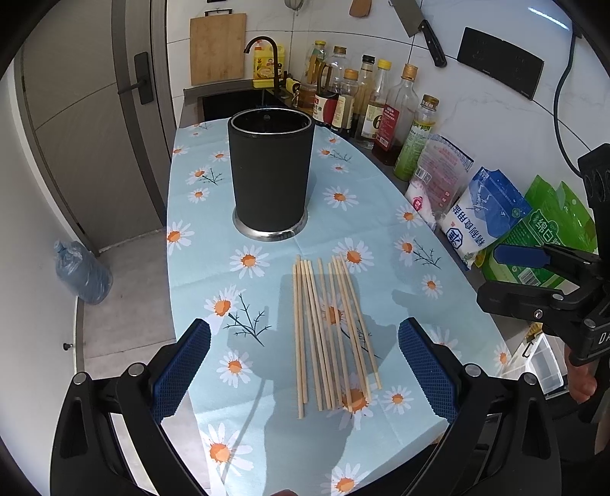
The distance from the camera to the spot at x=257, y=123 is 11.5 inches.
The distance from the camera to the spot at x=452, y=158 is 12.4 inches.
The distance from the camera to the spot at x=223, y=389 is 8.4 inches.
The distance from the camera to the spot at x=353, y=319 is 11.0 inches.
The distance from the camera to the spot at x=384, y=265 is 13.3 inches.
The distance from the camera to the spot at x=380, y=372 is 9.5 inches.
From the look of it, the spot at x=129, y=272 is 48.5 inches from the camera.
Between the spot at x=452, y=158 and the spot at x=380, y=372, the distance is 13.6 inches.
